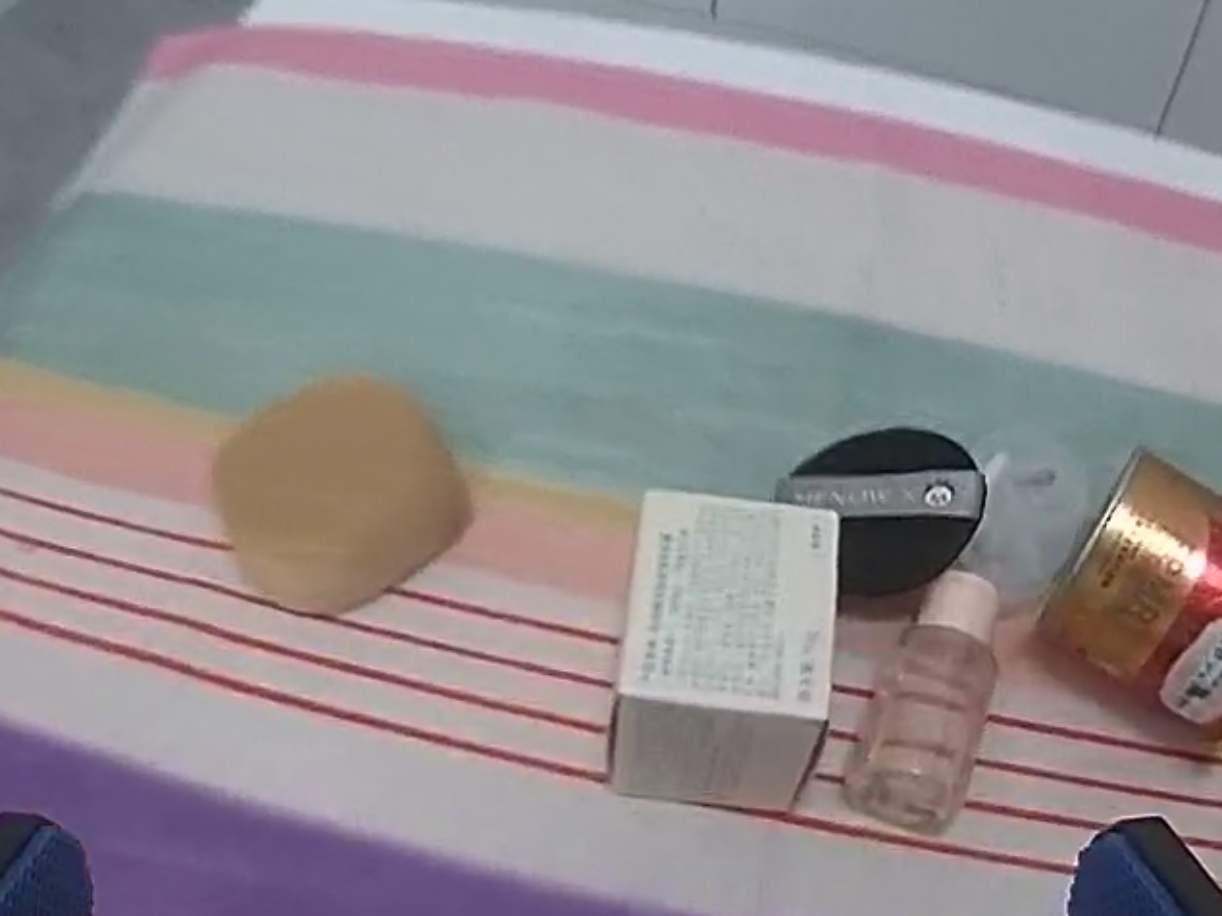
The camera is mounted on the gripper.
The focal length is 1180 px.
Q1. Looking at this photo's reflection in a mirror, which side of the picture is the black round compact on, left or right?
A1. left

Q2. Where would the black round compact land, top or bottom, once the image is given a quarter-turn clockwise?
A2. bottom

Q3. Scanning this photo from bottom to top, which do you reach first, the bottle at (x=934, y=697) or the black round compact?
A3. the bottle

